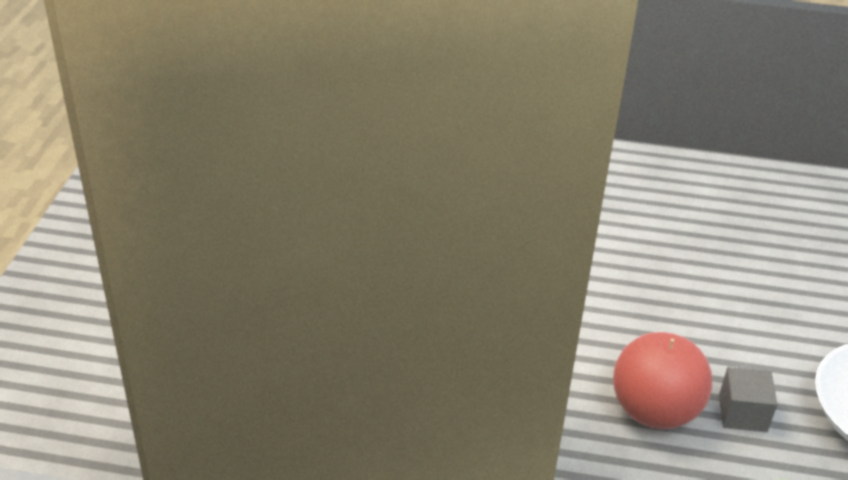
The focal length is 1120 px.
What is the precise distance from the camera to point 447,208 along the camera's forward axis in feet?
1.763

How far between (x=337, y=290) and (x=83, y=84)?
0.537 ft

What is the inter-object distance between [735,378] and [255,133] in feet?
1.943

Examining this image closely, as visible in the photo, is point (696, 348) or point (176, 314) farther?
point (696, 348)

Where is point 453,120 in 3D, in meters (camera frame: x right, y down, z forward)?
(0.013, -0.054, 0.505)

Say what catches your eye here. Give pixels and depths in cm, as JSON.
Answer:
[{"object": "block", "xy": [747, 399], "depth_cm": 93.5}]

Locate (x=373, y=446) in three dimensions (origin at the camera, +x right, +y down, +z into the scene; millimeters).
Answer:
(-29, 119, 647)

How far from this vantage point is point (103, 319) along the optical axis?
1035 millimetres

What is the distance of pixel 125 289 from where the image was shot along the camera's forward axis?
54.7cm

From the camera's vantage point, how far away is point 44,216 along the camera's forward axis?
1.144 metres

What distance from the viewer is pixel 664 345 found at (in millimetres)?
927

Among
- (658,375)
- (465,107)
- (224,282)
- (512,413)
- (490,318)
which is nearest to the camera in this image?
(465,107)

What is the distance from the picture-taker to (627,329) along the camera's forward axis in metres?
1.048

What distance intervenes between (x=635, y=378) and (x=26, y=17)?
93.78 inches

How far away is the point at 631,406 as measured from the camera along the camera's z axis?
3.044 ft

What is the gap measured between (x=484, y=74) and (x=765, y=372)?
1.871ft

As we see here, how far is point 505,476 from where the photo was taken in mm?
679
